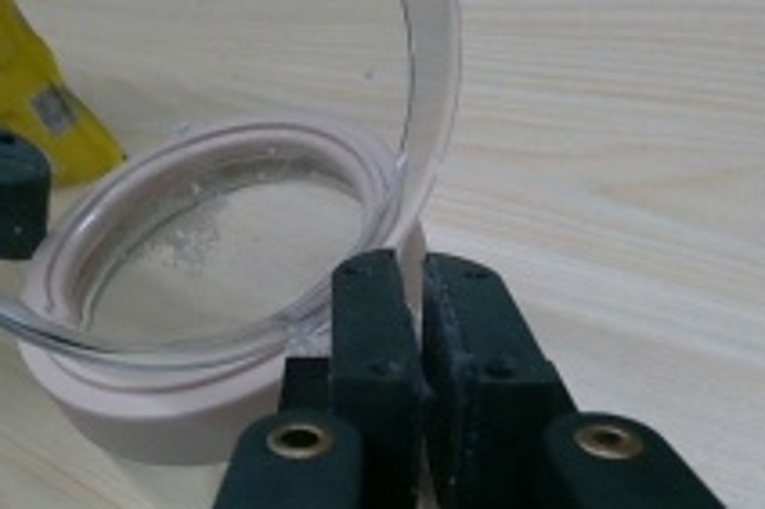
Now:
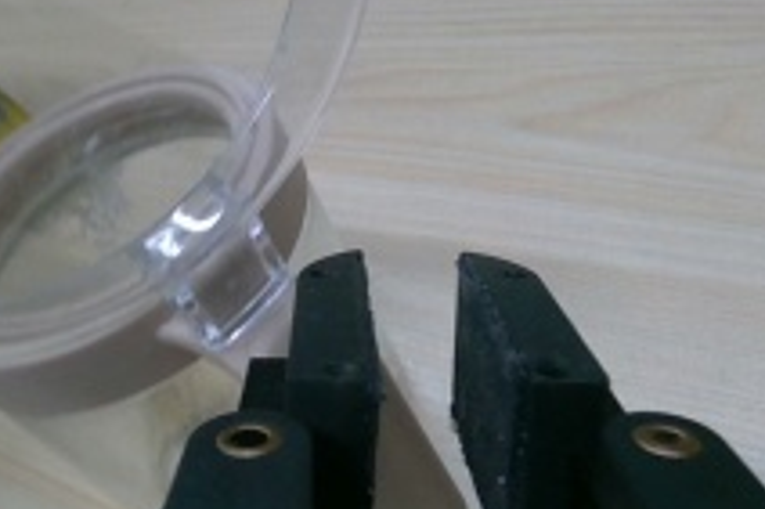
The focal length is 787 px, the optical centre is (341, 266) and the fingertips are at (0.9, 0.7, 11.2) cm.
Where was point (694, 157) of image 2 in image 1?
out of view
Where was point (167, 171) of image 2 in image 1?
[267, 213]
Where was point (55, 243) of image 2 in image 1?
[151, 271]
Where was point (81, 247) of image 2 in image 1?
[174, 276]
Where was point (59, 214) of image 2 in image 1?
[156, 243]
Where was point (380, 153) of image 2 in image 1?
[457, 202]
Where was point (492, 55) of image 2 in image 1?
[575, 115]
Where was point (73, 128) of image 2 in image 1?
[188, 164]
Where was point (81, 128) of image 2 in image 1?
[195, 165]
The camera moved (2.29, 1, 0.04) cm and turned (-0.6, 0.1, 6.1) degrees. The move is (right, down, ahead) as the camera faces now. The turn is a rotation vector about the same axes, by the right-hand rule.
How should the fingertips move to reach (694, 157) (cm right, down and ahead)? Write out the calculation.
Same point in image 1: out of view, so can't triangulate
Estimated depth: about 22.7 cm
Right of the camera = (x - centre x) * depth / focal length = (694 - 341) * 22.7 / 787 = 10.2 cm
Down from the camera = (y - centre y) * depth / focal length = (157 - 266) * 22.7 / 787 = -3.1 cm
Offset = (right, down, depth) - fingertips = (10.2, -3.1, 22.7) - (0.9, 0.7, 11.2) = (9.3, -3.8, 11.5) cm
Between the fingers? no
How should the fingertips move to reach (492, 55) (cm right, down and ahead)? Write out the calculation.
Same point in image 1: (575, 115)
Lens distortion: small
Corrected for the turn = (575, 115) rotated by (0.6, -0.1, -6.1) degrees = (556, 83)
Disparity in x = 556 - 492 = 64 px
Pixels from centre = 556 - 341 = 215 px
Depth = (focal length * move right - pixels from centre * move ahead) / disparity = (787 * 2.29 - 215 * 0.04) / 64 = (1802.23 - 8.6) / 64 = 1793.63 / 64 = 28.0 cm
Right of the camera = (x - centre x) * depth / focal length = (492 - 341) * 28.0 / 787 = 5.4 cm
Down from the camera = (y - centre y) * depth / focal length = (55 - 266) * 28.0 / 787 = -7.5 cm
Offset = (right, down, depth) - fingertips = (5.4, -7.5, 28.0) - (0.9, 0.7, 11.2) = (4.5, -8.2, 16.8) cm
Between the fingers? no
